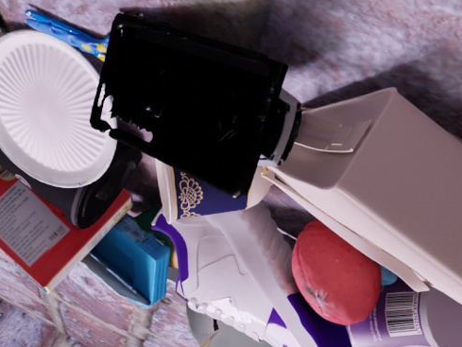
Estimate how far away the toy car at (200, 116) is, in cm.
62.6
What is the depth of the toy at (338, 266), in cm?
74.9
